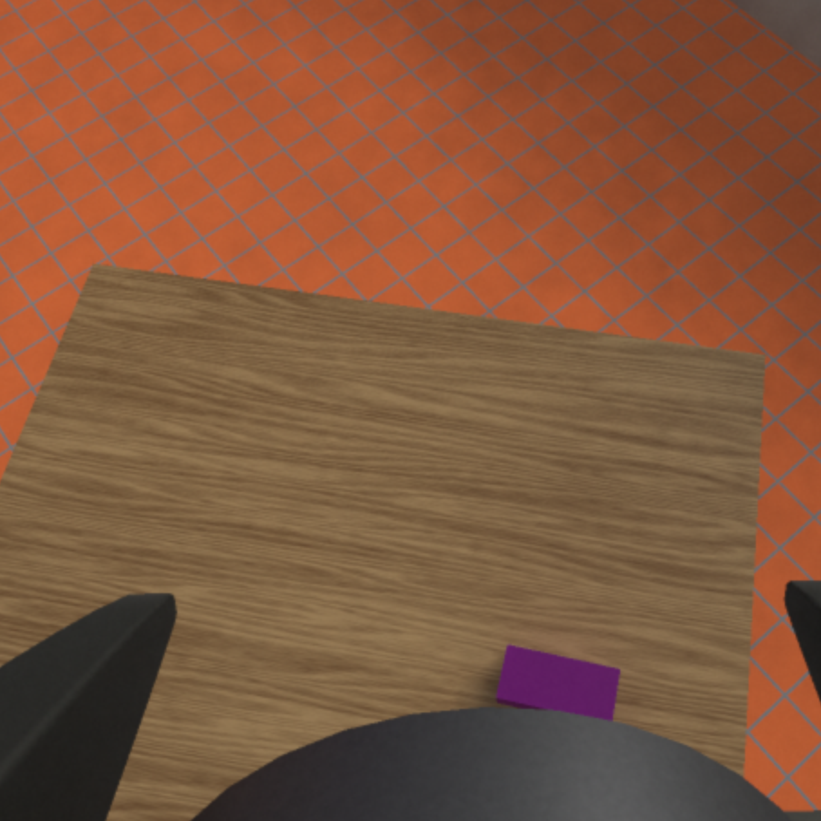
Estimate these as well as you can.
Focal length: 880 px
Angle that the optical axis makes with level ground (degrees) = 65
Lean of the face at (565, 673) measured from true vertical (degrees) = 90
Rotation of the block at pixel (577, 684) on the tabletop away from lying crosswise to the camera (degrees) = 15
